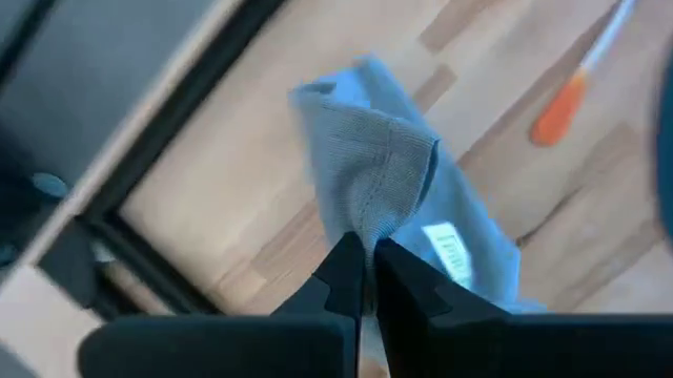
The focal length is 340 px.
The distance from the camera to pixel <182, 207> is 0.28m.
The distance from pixel <521, 255> to pixel <621, 87> is 0.13m.
Measured from the camera, pixel <511, 59> is 0.24m away.
Between pixel <182, 207> and pixel <511, 59>, the distance is 0.28m.
Looking through the camera, pixel <216, 189> is about 0.28m away.
The camera sees pixel <621, 87> at a depth of 0.23m.
